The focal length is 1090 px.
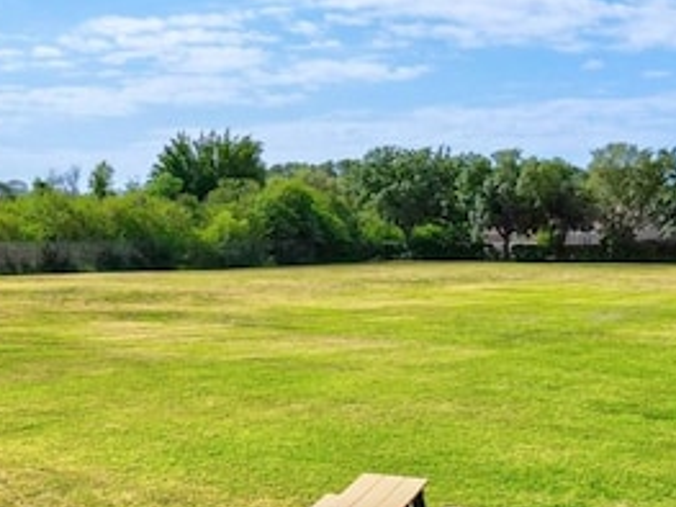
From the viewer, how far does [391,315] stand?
3350cm

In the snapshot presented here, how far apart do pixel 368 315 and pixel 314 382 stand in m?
15.8

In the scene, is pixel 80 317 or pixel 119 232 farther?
pixel 119 232

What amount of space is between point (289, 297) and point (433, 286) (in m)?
10.6

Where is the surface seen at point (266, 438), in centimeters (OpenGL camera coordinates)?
(-85, -218, -1261)

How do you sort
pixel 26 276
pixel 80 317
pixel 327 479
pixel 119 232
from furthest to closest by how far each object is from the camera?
pixel 119 232
pixel 26 276
pixel 80 317
pixel 327 479

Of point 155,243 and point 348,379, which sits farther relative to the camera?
point 155,243

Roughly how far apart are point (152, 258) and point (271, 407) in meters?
61.4

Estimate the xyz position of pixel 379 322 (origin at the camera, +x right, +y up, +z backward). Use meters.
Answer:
(1.12, -1.96, -30.52)

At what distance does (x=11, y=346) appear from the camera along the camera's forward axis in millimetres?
23063

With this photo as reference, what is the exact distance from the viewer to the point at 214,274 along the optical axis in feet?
221

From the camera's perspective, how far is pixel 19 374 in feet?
59.9

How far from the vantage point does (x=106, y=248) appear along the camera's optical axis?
236 feet

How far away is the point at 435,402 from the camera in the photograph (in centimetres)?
1562

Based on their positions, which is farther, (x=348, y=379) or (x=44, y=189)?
(x=44, y=189)

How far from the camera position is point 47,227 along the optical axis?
71.8m

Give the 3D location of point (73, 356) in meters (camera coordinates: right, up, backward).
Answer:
(-5.28, -2.04, -21.25)

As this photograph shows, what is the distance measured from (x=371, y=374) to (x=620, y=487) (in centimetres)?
879

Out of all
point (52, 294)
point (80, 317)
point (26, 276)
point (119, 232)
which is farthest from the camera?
point (119, 232)

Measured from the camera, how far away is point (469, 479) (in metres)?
10.6

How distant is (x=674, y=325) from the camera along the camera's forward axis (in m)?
29.9

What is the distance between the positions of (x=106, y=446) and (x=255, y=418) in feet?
8.46

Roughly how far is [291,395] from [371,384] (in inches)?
69.3
